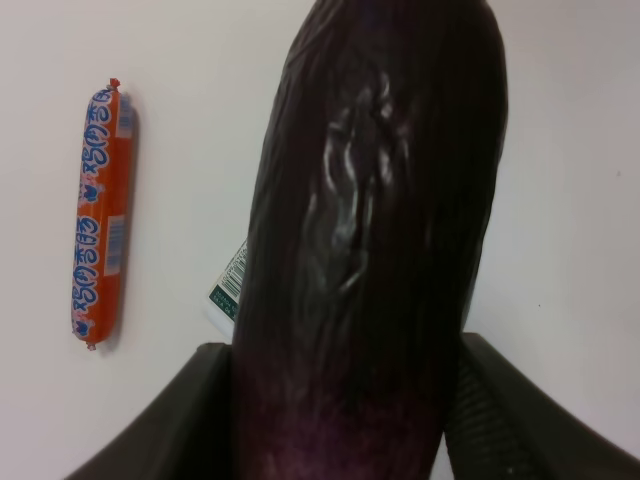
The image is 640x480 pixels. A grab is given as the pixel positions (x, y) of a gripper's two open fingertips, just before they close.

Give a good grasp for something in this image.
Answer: [[75, 202], [154, 220]]

